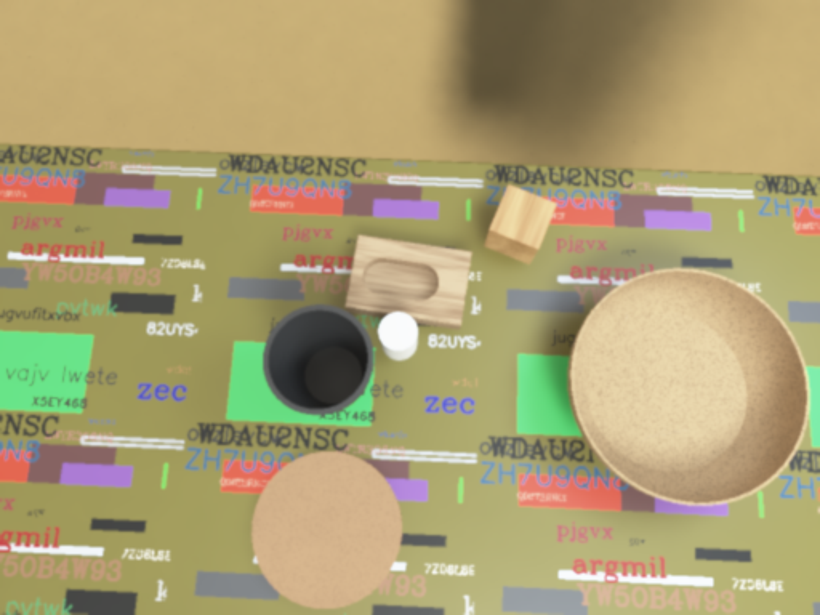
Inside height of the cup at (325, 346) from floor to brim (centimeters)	6.8
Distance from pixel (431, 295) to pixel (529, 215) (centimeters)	8.0
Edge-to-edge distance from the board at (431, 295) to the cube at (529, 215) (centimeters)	1.3
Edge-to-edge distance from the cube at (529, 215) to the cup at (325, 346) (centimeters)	10.6
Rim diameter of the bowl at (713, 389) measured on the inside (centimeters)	13.3
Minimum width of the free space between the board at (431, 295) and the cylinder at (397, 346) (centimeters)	0.3
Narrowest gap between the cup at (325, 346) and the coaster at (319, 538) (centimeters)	2.7
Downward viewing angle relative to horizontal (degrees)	77
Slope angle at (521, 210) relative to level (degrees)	0
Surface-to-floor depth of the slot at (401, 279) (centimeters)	1.0
